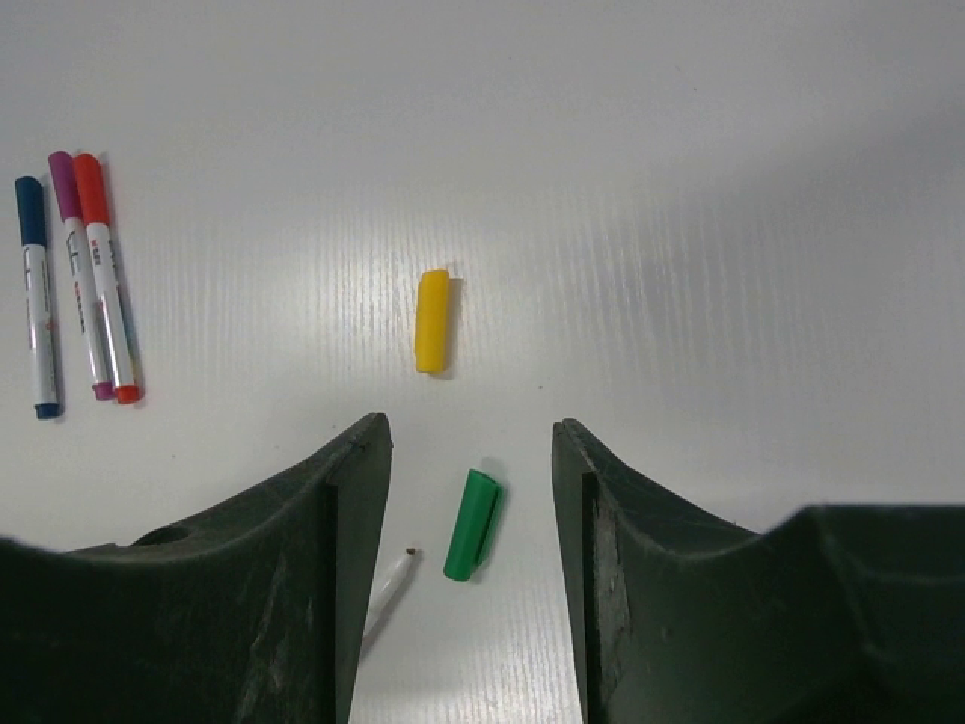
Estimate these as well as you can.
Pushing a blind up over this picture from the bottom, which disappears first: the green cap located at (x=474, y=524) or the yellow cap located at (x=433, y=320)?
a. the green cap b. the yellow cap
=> a
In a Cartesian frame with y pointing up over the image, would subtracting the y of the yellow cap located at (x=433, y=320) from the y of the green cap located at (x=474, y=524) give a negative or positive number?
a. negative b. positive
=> a
